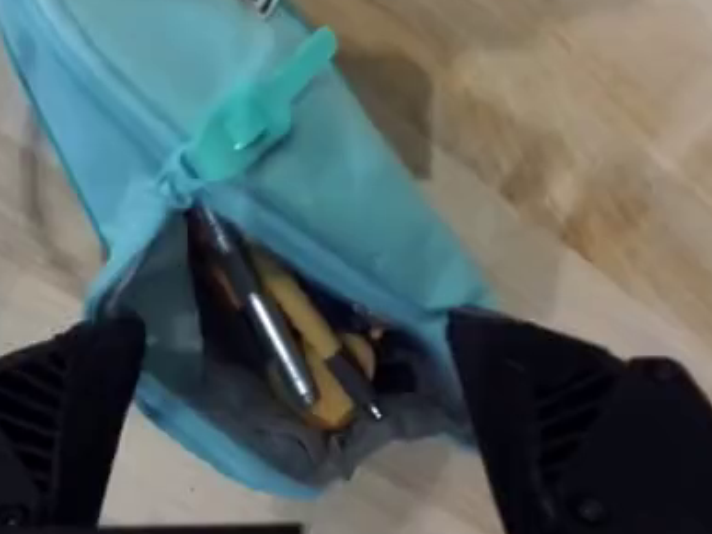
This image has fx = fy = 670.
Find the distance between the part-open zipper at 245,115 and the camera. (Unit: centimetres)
Depth: 18.7 centimetres.
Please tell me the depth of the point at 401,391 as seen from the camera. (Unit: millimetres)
Roughly 271 millimetres from the viewpoint.
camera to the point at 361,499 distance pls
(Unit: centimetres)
Around 32.8 centimetres.
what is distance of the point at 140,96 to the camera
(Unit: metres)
Roughly 0.171 metres.
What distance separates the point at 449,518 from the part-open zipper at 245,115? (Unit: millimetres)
I get 240 millimetres.
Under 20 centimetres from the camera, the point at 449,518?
nope
